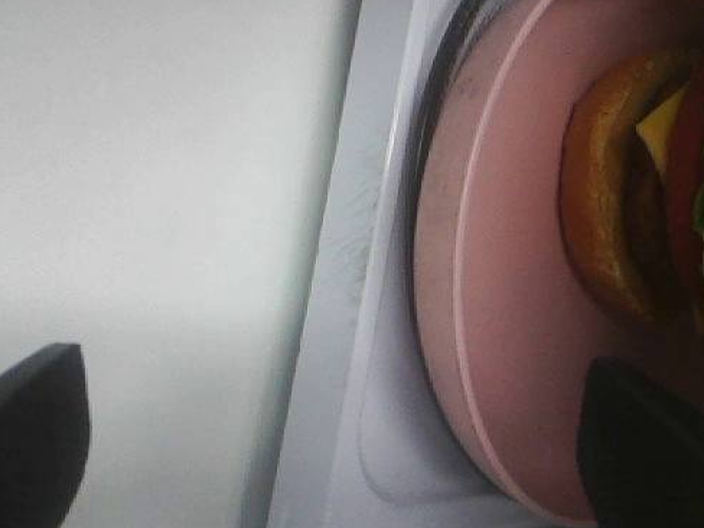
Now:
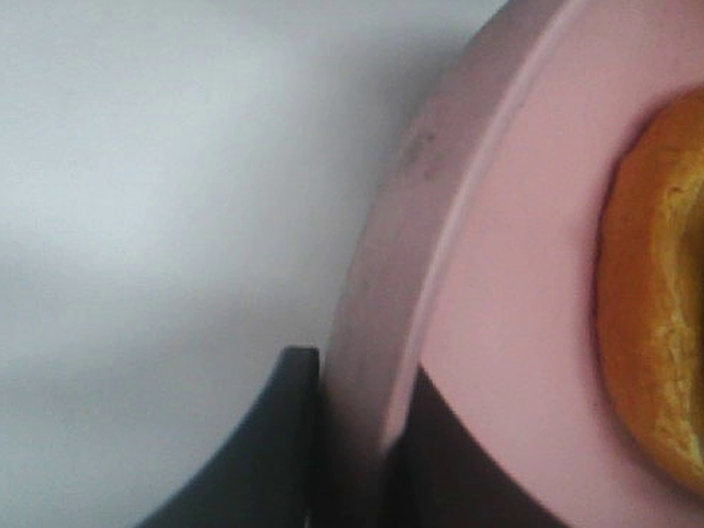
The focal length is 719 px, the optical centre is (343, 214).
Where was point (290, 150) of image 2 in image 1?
[143, 169]
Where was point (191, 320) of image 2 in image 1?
[79, 325]
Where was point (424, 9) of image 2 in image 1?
[244, 30]
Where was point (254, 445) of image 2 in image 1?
on the gripper
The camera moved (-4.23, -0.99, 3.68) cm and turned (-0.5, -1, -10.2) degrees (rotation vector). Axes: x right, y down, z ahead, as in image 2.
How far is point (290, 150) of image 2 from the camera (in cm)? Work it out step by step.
Match in image 1: (143, 169)
Lens distortion: small
Without the rotation = (143, 169) rotated by (0.5, 1, 10.2) degrees = (168, 129)
Parallax in x = 168 − 290 = -122 px
Pixels from centre = 168 − 343 = -175 px
Depth = (focal length × move right − pixels from centre × move ahead) / parallax = (719 × (-4.23) − (-175) × 3.68) / (-122) = (-3041.37 − (-644)) / (-122) = -2397.37 / (-122) = 19.7 cm
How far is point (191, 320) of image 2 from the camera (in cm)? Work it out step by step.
Match in image 1: (79, 325)
Lens distortion: small
Without the rotation = (79, 325) rotated by (0.5, 1, 10.2) degrees = (79, 271)
Parallax in x = 79 − 191 = -112 px
Pixels from centre = 79 − 343 = -264 px
Depth = (focal length × move right − pixels from centre × move ahead) / parallax = (719 × (-4.23) − (-264) × 3.68) / (-112) = (-3041.37 − (-971.52)) / (-112) = -2069.85 / (-112) = 18.5 cm
